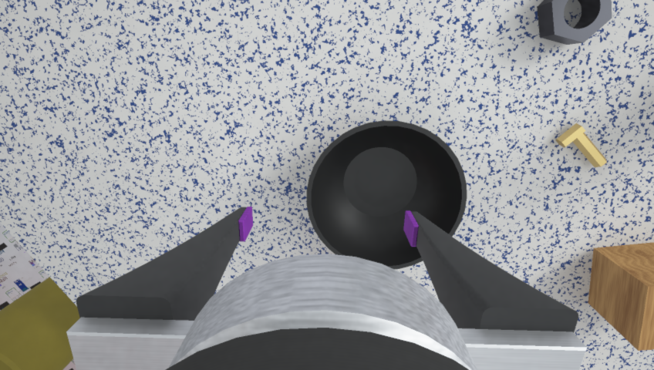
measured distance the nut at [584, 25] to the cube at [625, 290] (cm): 18
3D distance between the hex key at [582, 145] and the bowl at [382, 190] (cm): 14
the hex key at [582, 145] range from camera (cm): 23
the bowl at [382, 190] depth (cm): 26
